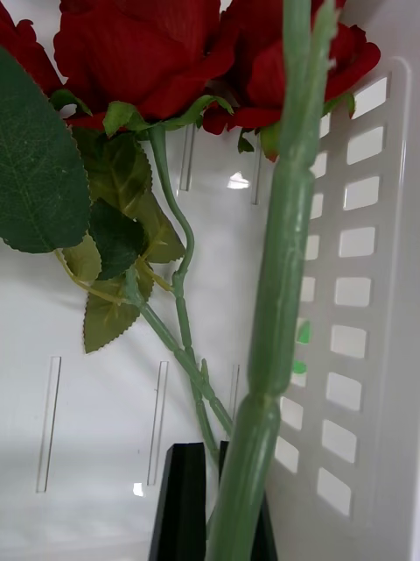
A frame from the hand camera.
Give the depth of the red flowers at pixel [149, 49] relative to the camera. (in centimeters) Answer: 12.1 cm
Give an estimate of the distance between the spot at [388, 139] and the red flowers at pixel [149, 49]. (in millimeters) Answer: 114 mm
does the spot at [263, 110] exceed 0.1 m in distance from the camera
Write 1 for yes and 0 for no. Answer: 1
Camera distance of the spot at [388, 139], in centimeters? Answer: 15.9 cm
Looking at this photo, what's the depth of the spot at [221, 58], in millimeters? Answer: 133 mm
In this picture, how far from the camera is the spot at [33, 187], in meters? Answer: 0.120 m
